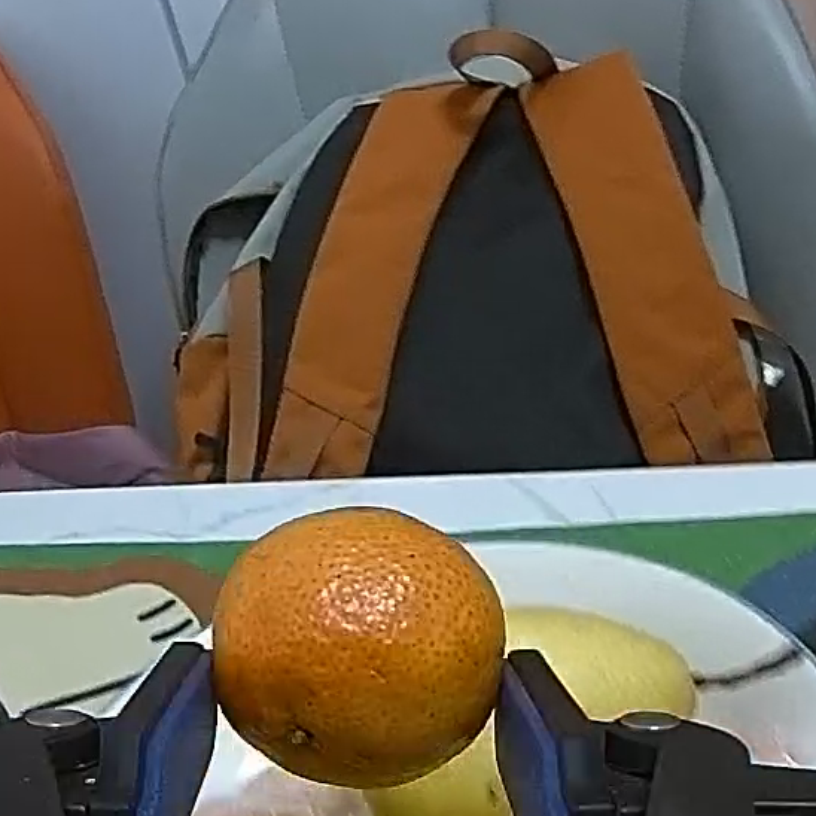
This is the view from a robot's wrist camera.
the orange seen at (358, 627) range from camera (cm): 12.9
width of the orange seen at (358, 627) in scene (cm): 3.6
